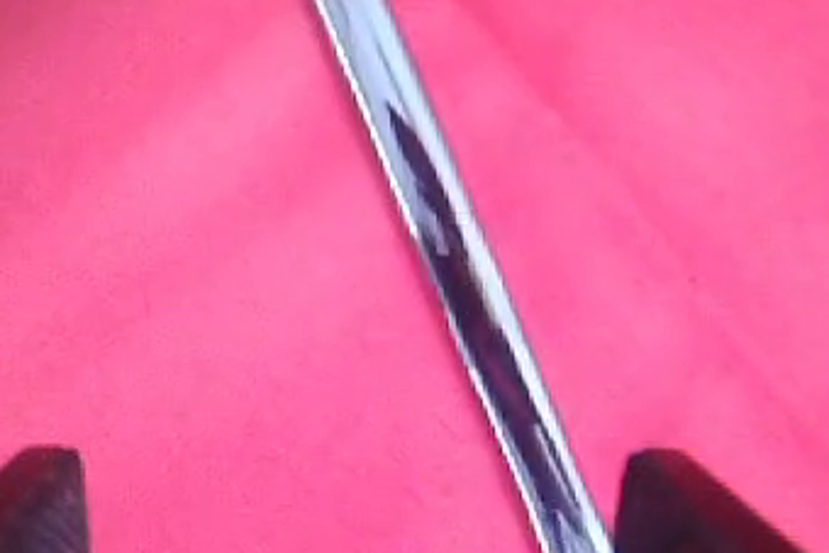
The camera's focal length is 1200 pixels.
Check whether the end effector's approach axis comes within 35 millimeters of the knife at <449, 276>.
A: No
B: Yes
B: Yes
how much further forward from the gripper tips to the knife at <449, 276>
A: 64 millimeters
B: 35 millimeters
A: 64 millimeters
